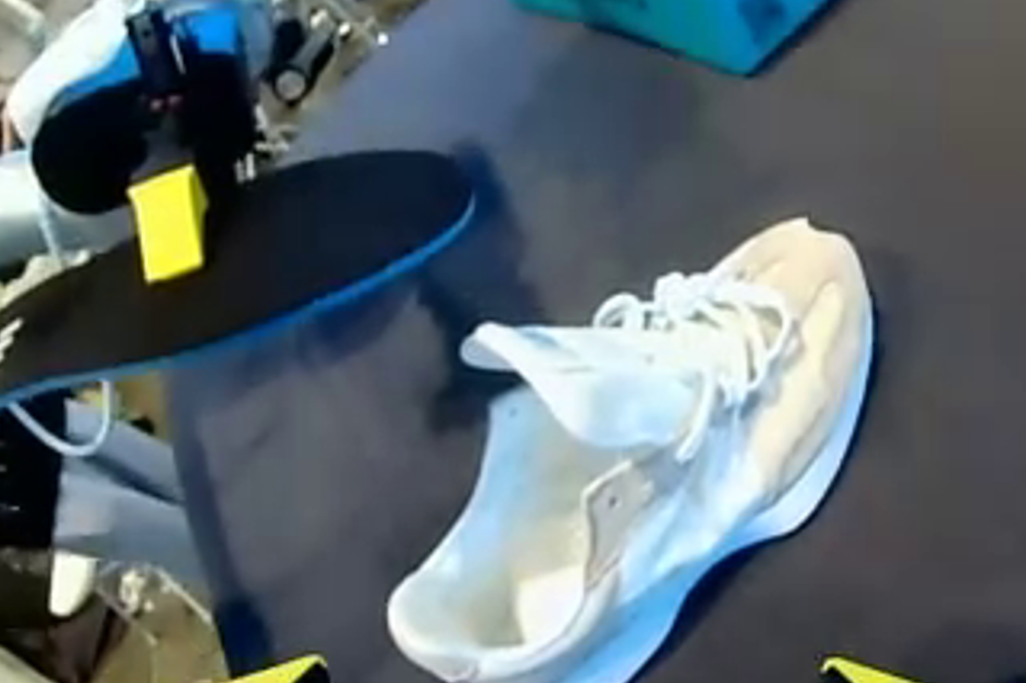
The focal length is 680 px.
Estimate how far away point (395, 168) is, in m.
0.24
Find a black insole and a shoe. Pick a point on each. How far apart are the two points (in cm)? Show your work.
Black insole: pixel (315, 232), depth: about 20.7 cm
Shoe: pixel (671, 437), depth: about 25.6 cm
Offset in the image plane: about 14.1 cm
Depth offset = 25.6 - 20.7 = 4.9 cm
Straight-line distance = sqrt(offset in the image plane^2 + depth offset^2) = sqrt(14.1^2 + 4.9^2) = 14.9 cm
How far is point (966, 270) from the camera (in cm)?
31.3
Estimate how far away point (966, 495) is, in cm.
28.0
